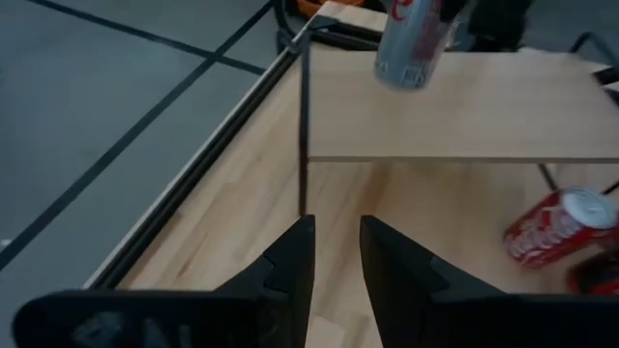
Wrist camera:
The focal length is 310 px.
**Is the can seen at (571, 220) on the left or right of the gripper as seen in the photo?**
right

**Compute the distance along the gripper's forward axis from the finger tips to the can seen at (571, 220). I need it in cm.**
20.6

